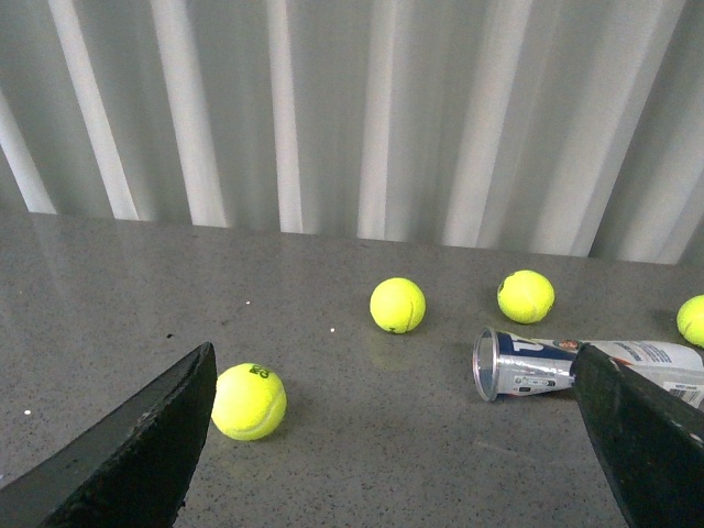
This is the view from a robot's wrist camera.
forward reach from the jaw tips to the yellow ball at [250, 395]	18.8 centimeters
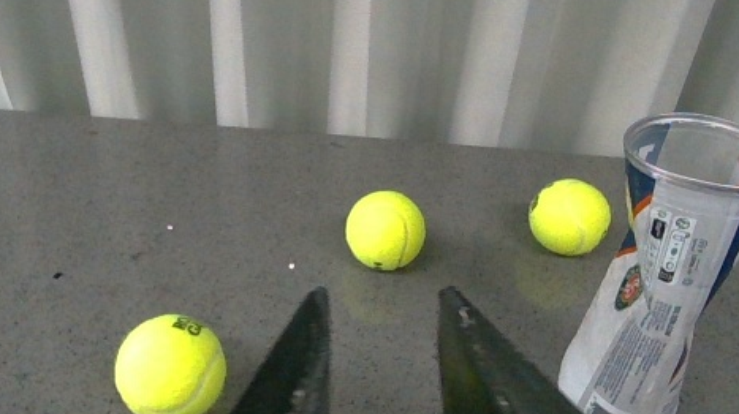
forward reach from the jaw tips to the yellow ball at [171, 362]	18.7 centimeters
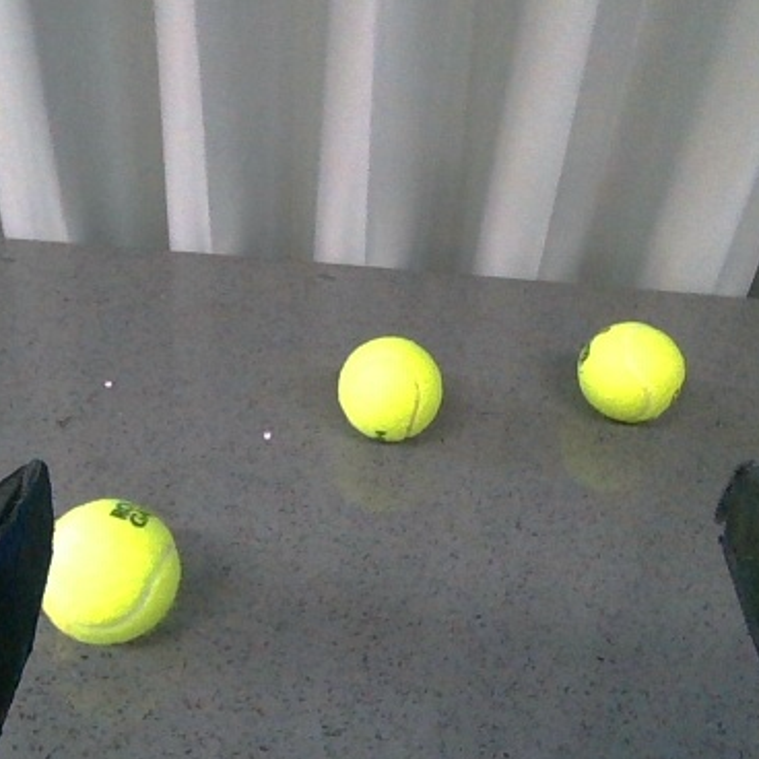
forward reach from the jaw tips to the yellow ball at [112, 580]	18.0 centimeters
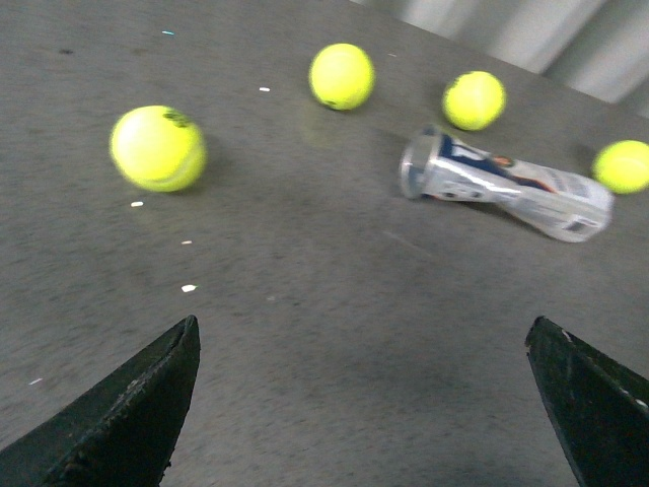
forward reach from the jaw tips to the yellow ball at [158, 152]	20.7 centimeters
